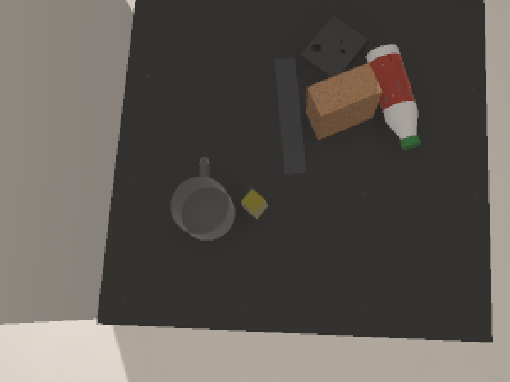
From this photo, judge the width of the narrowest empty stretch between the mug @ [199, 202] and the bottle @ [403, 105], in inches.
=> about 10.6 inches
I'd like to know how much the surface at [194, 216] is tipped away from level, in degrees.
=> about 1°
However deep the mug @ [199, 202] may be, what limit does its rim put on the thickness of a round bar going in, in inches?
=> about 3.2 inches
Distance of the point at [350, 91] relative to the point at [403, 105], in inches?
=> about 4.5 inches
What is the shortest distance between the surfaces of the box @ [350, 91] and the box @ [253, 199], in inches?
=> about 5.2 inches
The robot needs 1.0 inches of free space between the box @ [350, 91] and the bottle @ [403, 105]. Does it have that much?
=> no
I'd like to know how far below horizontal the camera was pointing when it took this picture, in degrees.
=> about 79°
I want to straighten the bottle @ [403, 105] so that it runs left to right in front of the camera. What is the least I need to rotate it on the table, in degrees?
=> about 76°
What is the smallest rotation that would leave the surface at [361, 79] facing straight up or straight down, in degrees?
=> about 0°
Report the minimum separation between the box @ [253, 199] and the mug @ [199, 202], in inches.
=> about 0.6 inches
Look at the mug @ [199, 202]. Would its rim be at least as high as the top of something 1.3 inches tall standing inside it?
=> yes
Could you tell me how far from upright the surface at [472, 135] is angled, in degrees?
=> about 90°
